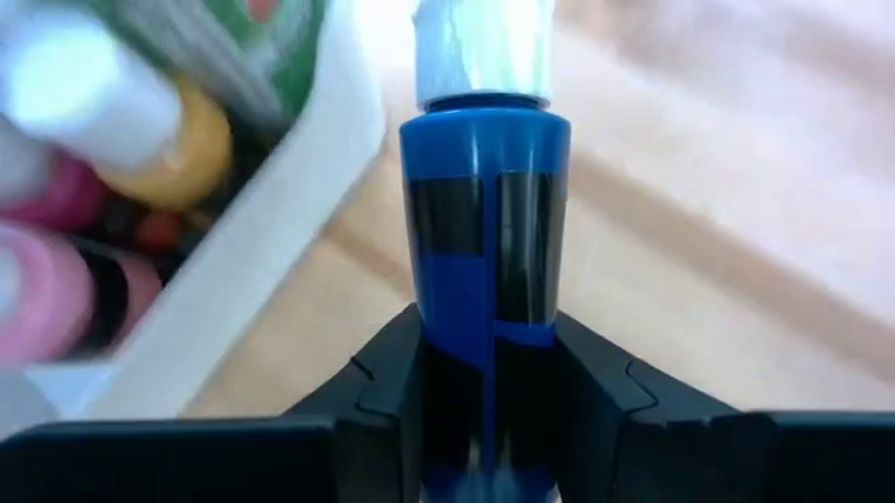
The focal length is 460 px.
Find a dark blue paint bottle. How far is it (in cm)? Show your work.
Position in the image: (485, 144)
Opposite edges: (411, 251), (560, 251)
Apparent size = 560 − 411 = 149 px
Real size ≈ 2.6 cm
Distance from the camera = focal length × real size ÷ apparent size = 460 × 2.6 ÷ 149 = 8.0 cm
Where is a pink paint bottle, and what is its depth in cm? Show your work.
Position in the image: (79, 291)
Opposite edges: (80, 242), (80, 356)
Apparent size = 356 − 242 = 114 px
Real size ≈ 3.0 cm
Distance from the camera = focal length × real size ÷ apparent size = 460 × 3.0 ÷ 114 = 12.1 cm
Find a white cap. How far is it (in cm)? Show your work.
Position in the image: (483, 37)
Opposite edges: (417, 53), (548, 53)
Apparent size = 548 − 417 = 131 px
Real size ≈ 2.3 cm
Distance from the camera = focal length × real size ÷ apparent size = 460 × 2.3 ÷ 131 = 8.1 cm
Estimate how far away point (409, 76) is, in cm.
19.9
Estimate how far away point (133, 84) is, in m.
0.095
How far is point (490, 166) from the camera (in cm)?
7.4
